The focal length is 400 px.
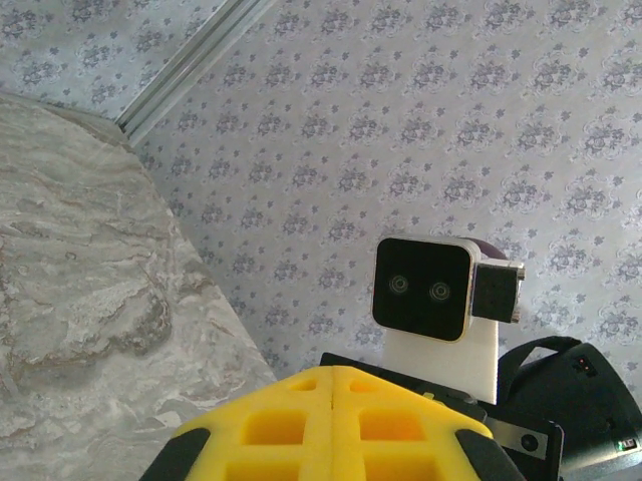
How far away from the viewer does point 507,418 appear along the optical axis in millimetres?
156

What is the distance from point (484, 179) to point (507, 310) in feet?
1.63

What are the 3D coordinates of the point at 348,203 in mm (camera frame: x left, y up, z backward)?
(-39, 64, -675)

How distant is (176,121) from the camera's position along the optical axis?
2.533ft

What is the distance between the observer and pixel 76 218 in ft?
1.73

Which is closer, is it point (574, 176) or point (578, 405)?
point (578, 405)

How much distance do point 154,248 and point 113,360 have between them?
0.21 metres

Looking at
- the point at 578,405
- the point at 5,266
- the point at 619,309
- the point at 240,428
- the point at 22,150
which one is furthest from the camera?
the point at 619,309

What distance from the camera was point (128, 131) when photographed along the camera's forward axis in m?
0.78

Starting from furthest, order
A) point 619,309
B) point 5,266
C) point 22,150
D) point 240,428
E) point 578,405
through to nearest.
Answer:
point 619,309
point 22,150
point 5,266
point 578,405
point 240,428

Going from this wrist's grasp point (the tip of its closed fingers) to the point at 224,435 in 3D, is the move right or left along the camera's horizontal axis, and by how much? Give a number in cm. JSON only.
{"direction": "left", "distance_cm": 1.7}

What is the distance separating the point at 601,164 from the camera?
55.6cm

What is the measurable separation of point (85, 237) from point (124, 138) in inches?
11.15

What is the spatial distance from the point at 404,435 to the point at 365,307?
615 millimetres

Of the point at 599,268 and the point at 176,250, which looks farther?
the point at 176,250

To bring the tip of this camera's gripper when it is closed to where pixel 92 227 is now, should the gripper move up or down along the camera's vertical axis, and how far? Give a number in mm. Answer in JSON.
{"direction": "up", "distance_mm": 53}

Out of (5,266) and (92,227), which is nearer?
(5,266)

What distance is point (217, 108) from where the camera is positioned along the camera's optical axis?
2.431ft

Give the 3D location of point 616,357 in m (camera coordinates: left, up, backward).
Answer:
(-0.424, -0.170, -0.568)

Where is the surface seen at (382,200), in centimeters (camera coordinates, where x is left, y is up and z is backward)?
(-9.4, 6.7, -65.6)

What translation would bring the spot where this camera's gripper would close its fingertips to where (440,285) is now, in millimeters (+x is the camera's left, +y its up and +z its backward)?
(-47, 17, -71)

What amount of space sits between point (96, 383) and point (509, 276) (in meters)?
0.44

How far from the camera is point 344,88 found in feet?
2.18

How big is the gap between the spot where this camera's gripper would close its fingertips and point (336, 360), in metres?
0.09

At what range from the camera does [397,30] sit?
63.0 centimetres

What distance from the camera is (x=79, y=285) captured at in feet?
1.55

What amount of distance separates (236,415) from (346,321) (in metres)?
0.64
